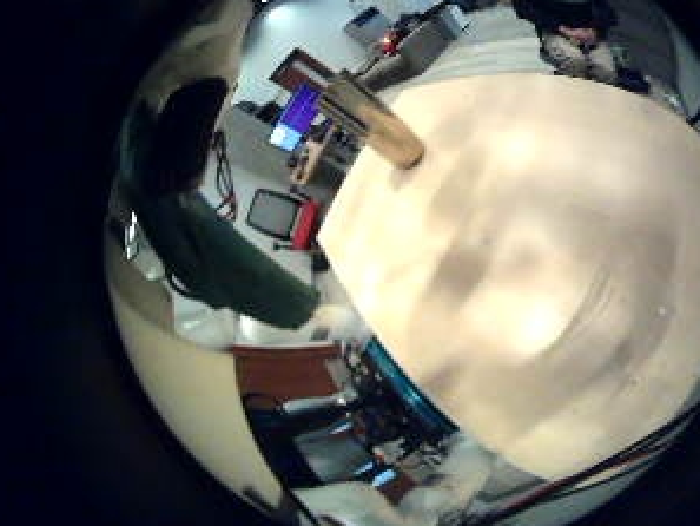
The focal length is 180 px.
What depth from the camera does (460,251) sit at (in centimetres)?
26.2

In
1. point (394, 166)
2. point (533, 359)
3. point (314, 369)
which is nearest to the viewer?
point (533, 359)

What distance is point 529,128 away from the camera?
0.145 m

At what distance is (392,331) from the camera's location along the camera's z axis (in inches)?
14.70

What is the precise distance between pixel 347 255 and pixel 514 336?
482 millimetres

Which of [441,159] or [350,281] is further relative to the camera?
[350,281]

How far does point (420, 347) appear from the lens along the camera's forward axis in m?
0.307

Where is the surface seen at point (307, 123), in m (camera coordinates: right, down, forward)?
(-0.557, -1.347, 1.538)

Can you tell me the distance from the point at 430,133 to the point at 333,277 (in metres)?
1.880

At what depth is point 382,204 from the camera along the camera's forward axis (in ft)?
1.533

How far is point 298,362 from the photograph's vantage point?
1468mm

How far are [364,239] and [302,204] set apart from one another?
63.63 inches

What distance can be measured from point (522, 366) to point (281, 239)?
6.867 feet

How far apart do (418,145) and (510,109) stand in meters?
0.241

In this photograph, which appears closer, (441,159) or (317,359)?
(441,159)

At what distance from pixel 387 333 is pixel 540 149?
48.4 centimetres

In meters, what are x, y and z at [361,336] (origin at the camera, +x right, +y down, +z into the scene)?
(0.023, 0.209, 0.511)

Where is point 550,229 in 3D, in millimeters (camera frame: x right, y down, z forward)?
(272, -35, 135)

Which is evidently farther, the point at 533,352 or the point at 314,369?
the point at 314,369

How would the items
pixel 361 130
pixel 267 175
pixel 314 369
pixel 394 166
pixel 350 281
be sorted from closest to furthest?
1. pixel 361 130
2. pixel 394 166
3. pixel 350 281
4. pixel 314 369
5. pixel 267 175

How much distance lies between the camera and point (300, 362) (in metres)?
1.481

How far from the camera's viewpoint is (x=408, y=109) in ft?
1.508

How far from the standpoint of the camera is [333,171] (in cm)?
232.3
